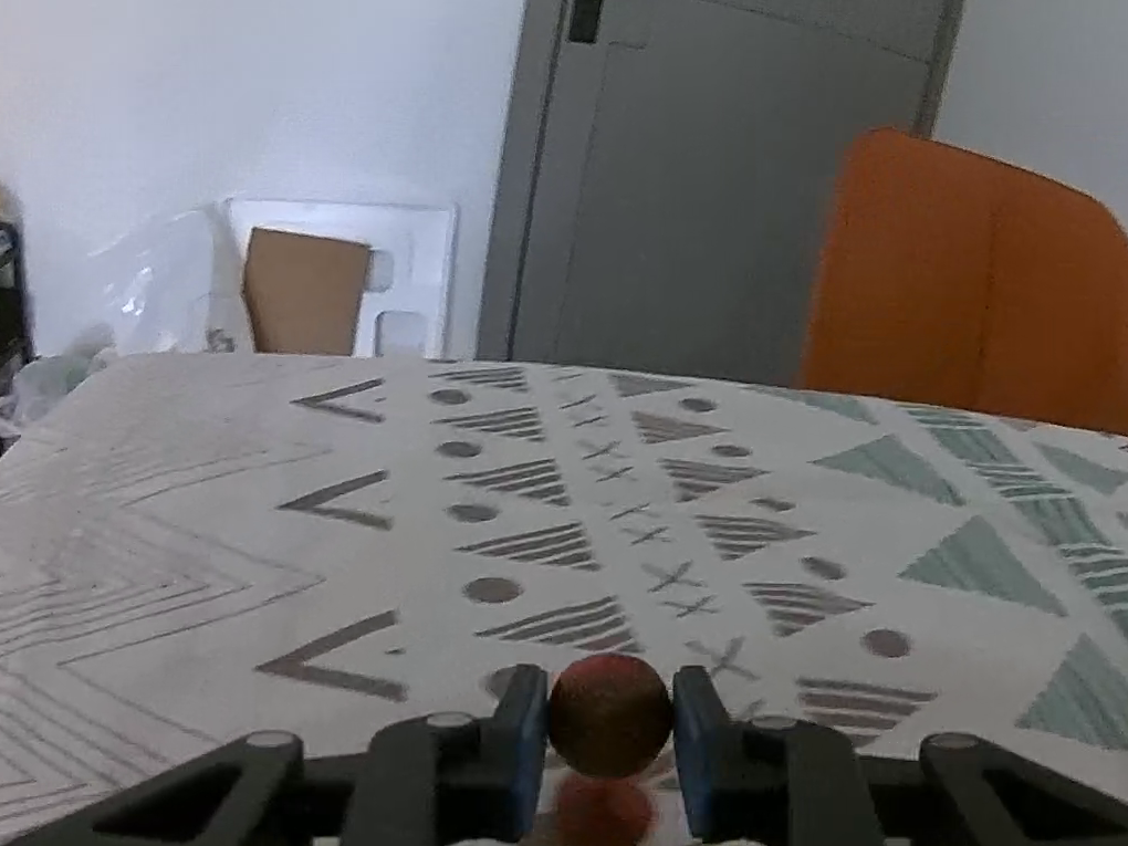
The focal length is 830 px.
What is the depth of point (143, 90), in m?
1.234
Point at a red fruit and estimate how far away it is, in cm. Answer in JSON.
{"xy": [601, 817], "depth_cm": 18.5}
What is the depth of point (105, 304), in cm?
127.4
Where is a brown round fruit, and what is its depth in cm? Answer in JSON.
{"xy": [607, 702], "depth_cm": 13.3}
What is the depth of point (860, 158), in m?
0.658
